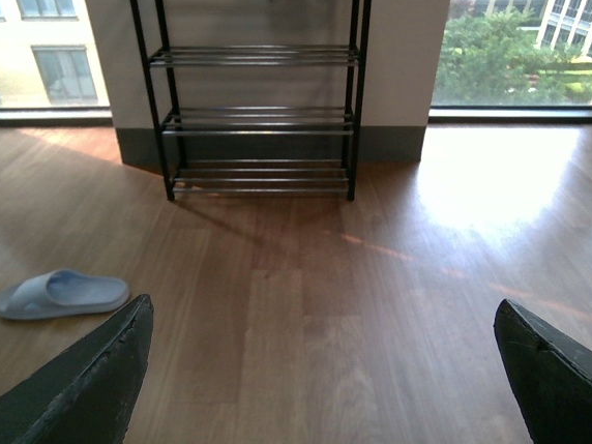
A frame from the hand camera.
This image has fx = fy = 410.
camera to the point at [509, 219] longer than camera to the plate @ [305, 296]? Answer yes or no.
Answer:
The camera can't see the plate from here.
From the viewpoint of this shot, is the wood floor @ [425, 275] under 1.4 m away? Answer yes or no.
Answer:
Yes.
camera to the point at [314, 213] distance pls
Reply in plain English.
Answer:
The depth is 1.072 m.
